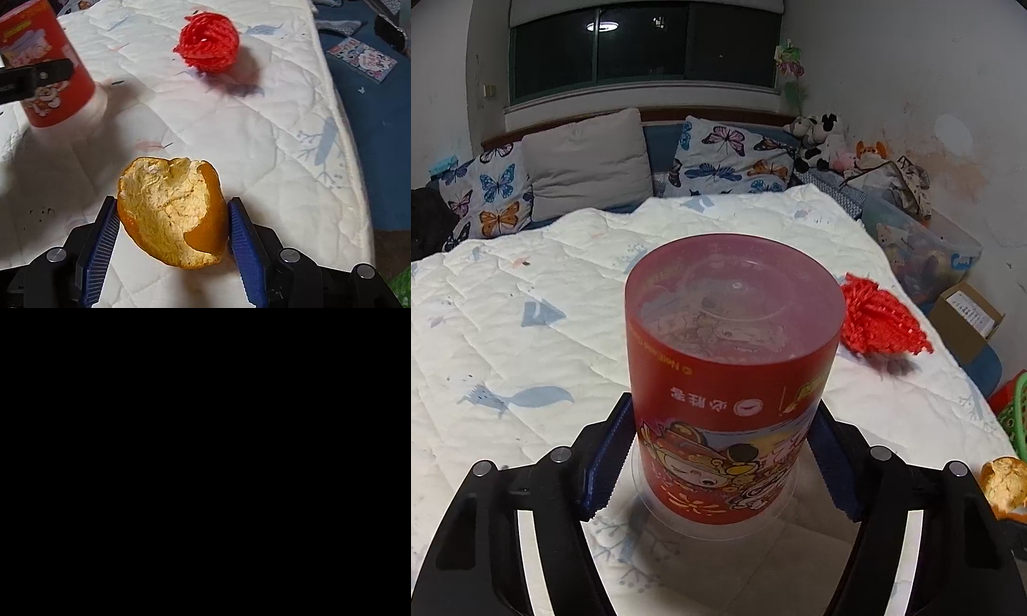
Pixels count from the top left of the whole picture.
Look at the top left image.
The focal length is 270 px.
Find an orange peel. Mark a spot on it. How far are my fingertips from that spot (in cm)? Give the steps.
Where the fingertips would meet: at (174, 209), depth ~ 12.9 cm
Orange peel: at (171, 211), depth ~ 10.7 cm
Ahead = object depth - fingertip depth = 10.7 - 12.9 = -2.2 cm
Right of the fingertips ~ -0.2 cm
Down from the fingertips ~ -0.5 cm
Straight-line distance = sqrt(ahead**2 + right**2 + down**2) = sqrt((-2.2)**2 + (-0.2)**2 + (-0.5)**2) = 2.3 cm
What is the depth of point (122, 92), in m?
0.271
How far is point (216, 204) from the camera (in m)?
0.107
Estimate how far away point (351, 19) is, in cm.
86.0
